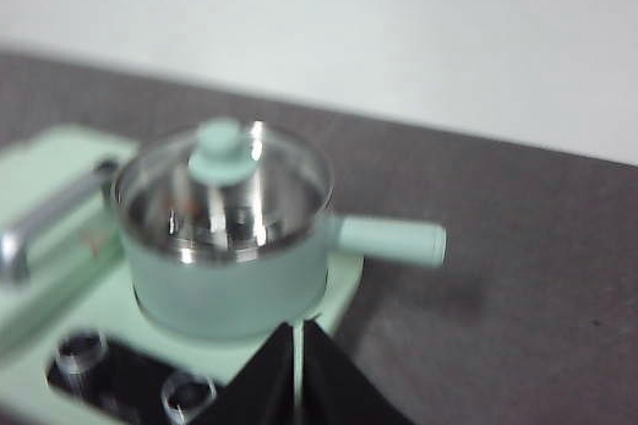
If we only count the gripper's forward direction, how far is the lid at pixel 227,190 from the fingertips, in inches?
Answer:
Still 10.2 inches.
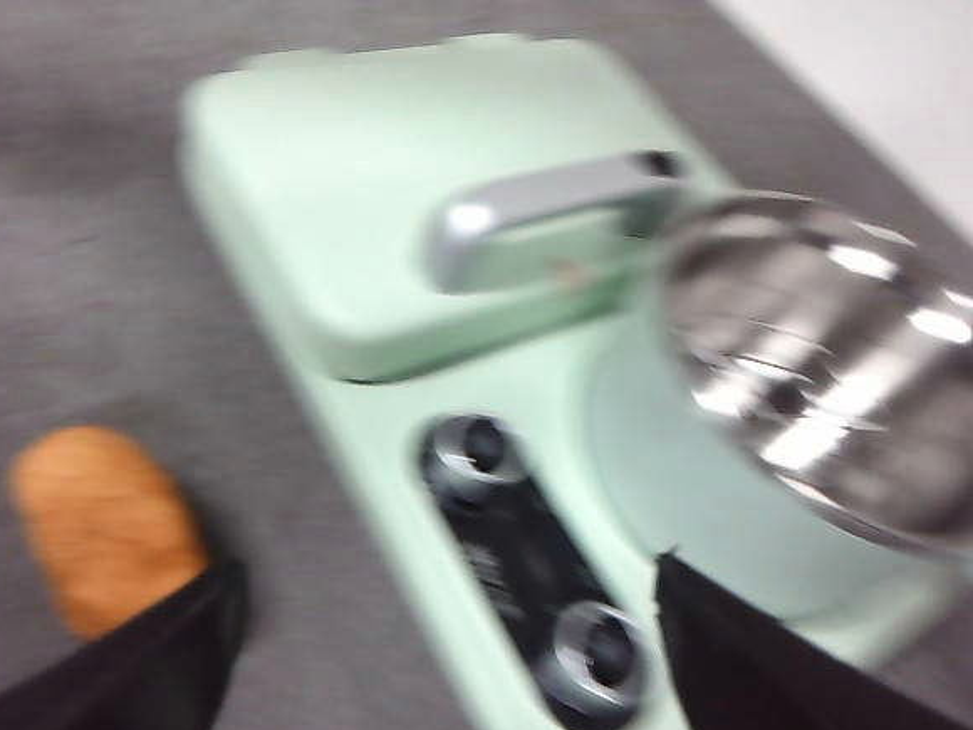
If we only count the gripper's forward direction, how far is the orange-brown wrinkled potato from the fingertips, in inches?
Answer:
Still 5.4 inches.
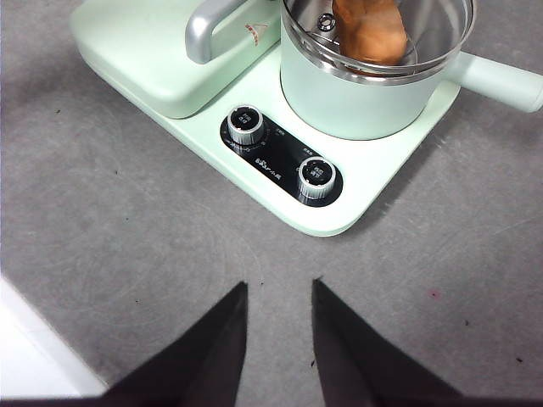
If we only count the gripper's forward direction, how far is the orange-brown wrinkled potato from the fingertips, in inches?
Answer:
Still 9.7 inches.
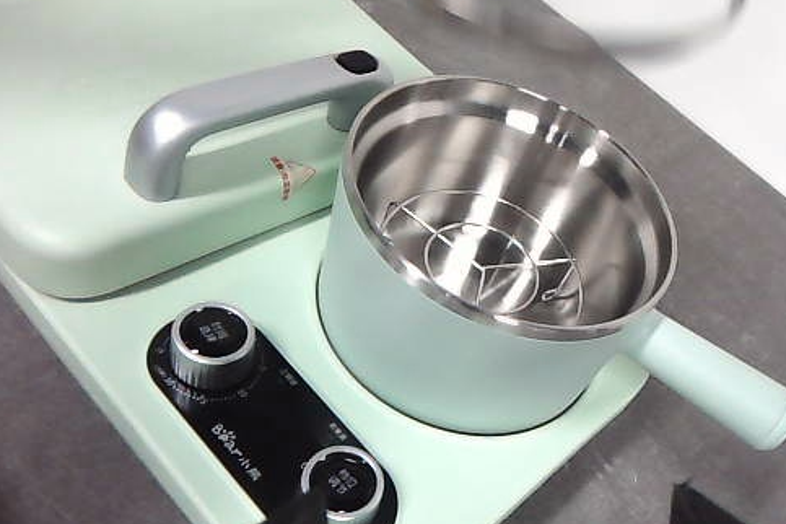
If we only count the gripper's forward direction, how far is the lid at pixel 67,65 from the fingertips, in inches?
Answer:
Still 10.7 inches.
